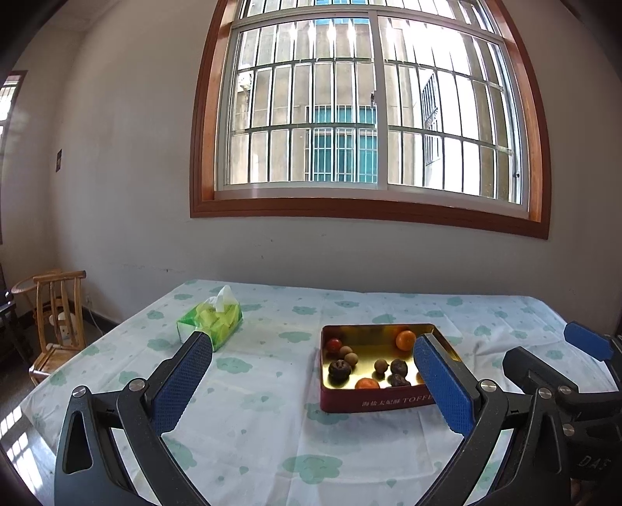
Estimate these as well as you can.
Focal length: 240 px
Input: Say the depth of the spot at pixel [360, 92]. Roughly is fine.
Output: The camera is 0.86 meters from the spot at pixel [360, 92].
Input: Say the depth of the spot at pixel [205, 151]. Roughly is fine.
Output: The camera is 0.85 meters from the spot at pixel [205, 151].
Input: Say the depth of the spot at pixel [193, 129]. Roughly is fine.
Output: The camera is 0.80 meters from the spot at pixel [193, 129].
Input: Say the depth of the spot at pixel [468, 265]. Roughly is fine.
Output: The camera is 0.76 meters from the spot at pixel [468, 265].
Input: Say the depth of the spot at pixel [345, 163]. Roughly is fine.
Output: The camera is 0.97 meters from the spot at pixel [345, 163].
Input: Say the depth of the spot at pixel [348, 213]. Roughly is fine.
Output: The camera is 0.79 meters from the spot at pixel [348, 213].
